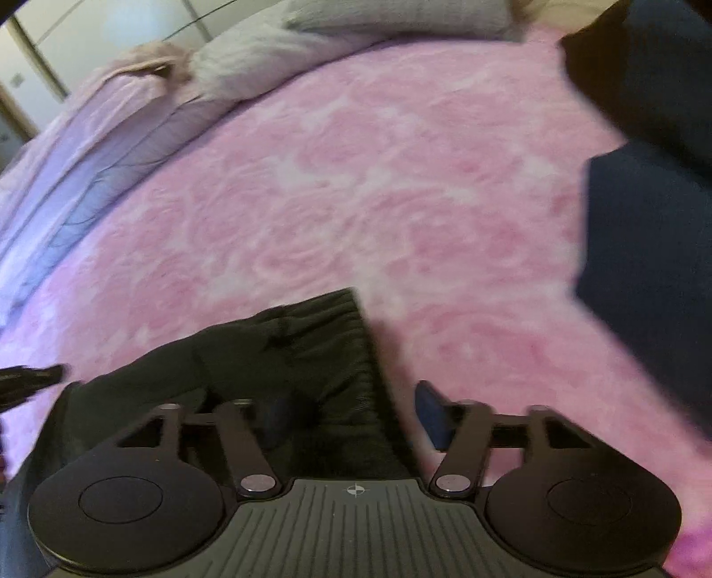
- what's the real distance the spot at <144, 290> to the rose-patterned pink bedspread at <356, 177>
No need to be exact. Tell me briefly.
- Roughly 264 millimetres in a straight line.
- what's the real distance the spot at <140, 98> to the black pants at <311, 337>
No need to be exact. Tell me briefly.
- Roughly 521 millimetres in a straight line.
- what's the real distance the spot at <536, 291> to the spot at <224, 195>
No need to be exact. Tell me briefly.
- Roughly 344 millimetres in a straight line.
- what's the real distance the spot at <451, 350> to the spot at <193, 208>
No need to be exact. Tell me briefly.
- Roughly 359 millimetres in a straight line.
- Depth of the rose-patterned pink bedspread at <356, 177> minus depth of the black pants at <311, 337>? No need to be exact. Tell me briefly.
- 126 millimetres more distance.
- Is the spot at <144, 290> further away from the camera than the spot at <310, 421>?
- yes
